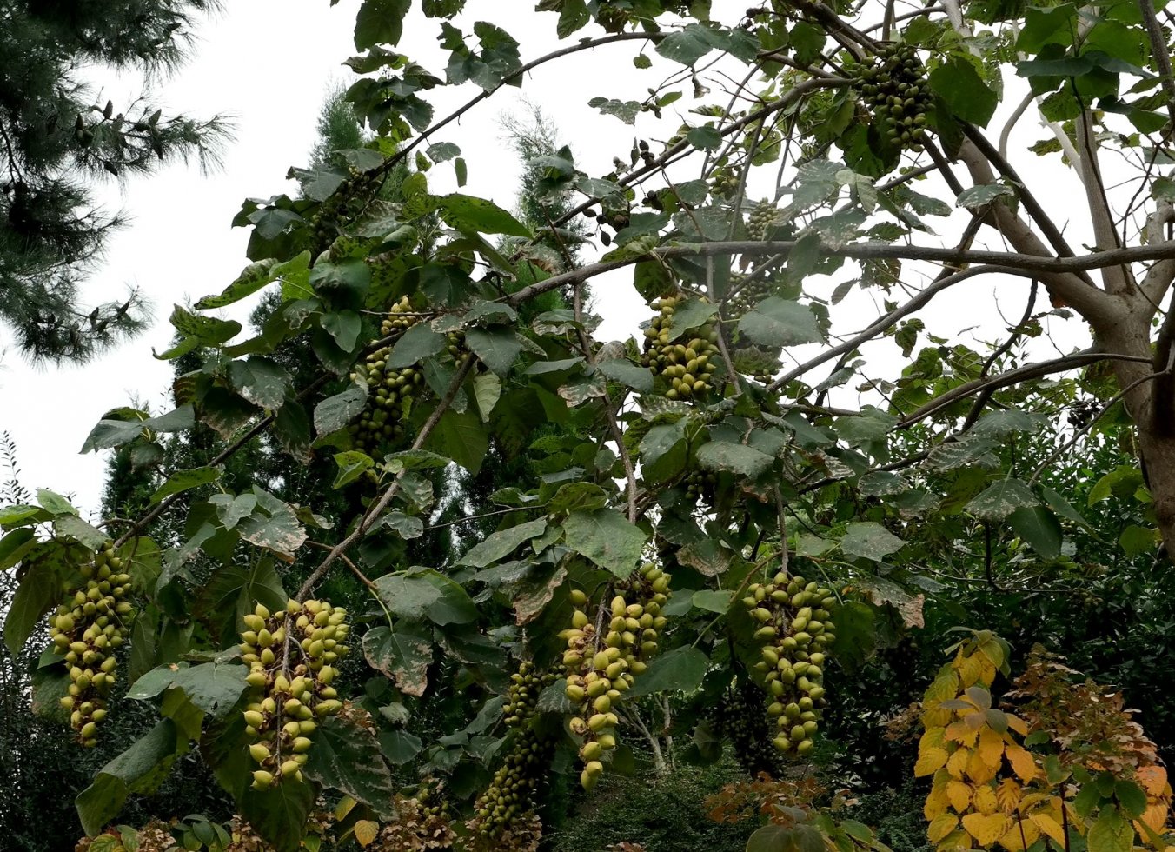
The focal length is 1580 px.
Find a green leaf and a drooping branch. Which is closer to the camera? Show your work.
Green leaf: at (129, 775), depth ≈ 188.8 cm
Drooping branch: at (1013, 380), depth ≈ 302.8 cm
Comparison: 188.8 < 302.8
Closer to the camera: green leaf
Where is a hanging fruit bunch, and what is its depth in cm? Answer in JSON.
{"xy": [611, 659], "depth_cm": 174.6}
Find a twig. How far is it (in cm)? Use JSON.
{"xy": [393, 488], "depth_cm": 209.2}
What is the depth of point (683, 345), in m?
2.172
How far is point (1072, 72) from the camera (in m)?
2.322
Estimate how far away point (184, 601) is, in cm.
224.0
